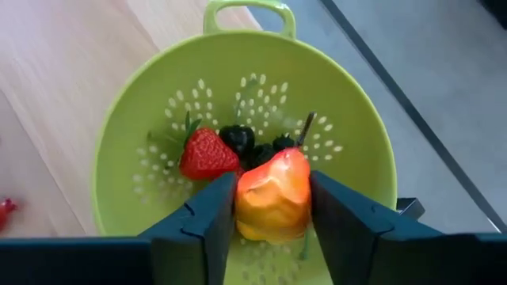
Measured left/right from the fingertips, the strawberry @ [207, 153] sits 3.5 centimeters left.
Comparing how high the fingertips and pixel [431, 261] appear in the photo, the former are higher.
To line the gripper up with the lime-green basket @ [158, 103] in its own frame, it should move 5.9 centimeters left and 2.7 centimeters up.
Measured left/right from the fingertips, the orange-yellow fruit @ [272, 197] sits 0.2 centimeters left.
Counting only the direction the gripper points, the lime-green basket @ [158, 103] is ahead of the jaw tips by 3.9 centimeters.
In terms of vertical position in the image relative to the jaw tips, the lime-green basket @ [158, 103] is further up.
